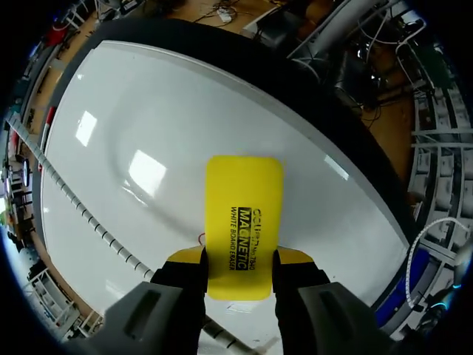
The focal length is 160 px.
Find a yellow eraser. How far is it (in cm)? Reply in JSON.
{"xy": [244, 185], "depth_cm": 9.6}
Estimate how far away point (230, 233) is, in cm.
9.4
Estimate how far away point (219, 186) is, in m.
0.09
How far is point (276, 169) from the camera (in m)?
0.10
